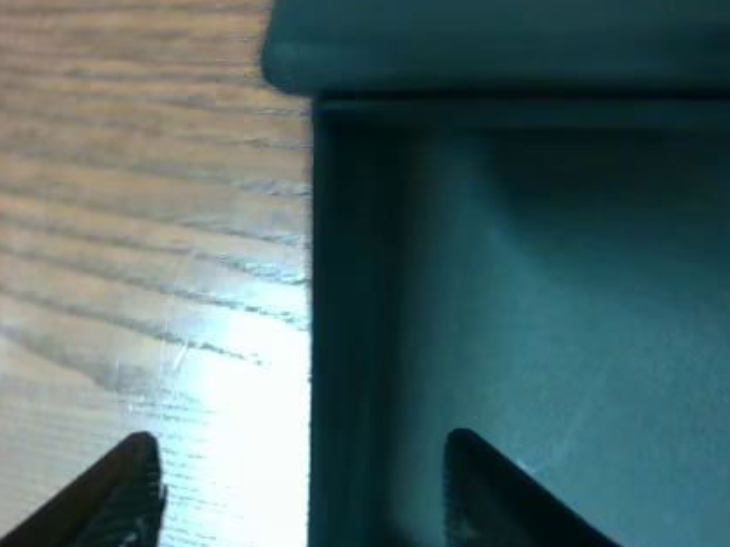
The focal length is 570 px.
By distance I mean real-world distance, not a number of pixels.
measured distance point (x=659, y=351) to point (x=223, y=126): 120 mm
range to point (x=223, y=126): 146 mm
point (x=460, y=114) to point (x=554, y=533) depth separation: 68 mm
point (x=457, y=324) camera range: 146 mm
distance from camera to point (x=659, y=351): 140 mm
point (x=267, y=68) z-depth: 141 mm
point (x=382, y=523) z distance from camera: 162 mm
